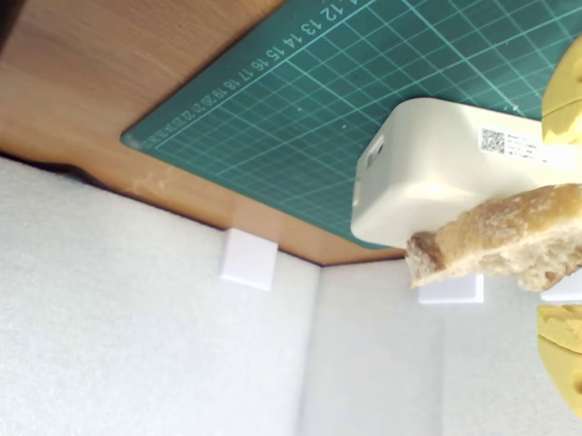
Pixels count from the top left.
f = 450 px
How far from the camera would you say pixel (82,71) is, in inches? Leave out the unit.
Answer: 11.4
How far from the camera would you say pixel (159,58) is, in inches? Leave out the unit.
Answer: 10.4
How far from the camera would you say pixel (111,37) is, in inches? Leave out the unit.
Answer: 10.0
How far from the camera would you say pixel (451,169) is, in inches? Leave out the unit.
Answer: 9.2
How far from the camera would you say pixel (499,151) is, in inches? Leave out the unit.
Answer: 9.4
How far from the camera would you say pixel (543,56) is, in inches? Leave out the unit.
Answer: 8.1
